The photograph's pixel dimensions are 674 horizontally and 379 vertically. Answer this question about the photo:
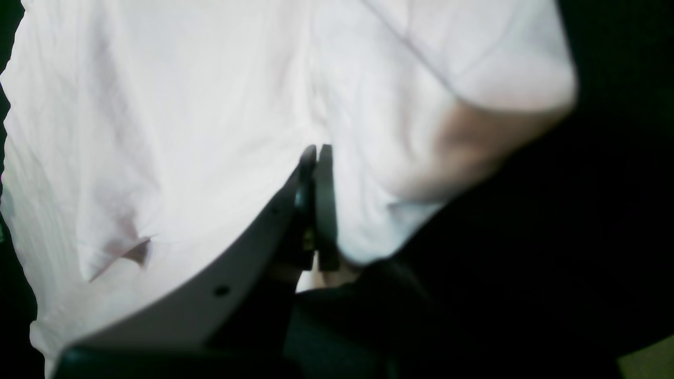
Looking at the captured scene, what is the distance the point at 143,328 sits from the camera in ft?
0.159

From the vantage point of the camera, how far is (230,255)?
0.068m

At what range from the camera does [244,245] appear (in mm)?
72

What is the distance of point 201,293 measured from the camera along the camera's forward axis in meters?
0.057

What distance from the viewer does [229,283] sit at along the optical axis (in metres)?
0.059

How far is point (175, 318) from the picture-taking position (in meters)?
0.051

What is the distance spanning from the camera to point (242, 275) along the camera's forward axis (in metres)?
0.062
